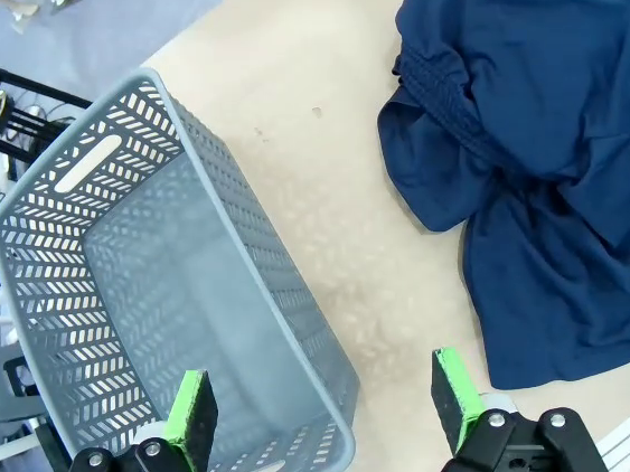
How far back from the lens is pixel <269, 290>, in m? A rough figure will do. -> 0.22 metres
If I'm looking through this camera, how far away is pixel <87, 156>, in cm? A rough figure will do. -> 30 centimetres
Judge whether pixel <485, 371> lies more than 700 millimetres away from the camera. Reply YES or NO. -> NO
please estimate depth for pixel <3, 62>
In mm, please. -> 1778 millimetres
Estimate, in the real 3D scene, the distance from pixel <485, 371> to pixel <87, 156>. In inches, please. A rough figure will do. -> 15 inches
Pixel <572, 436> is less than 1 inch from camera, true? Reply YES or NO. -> NO
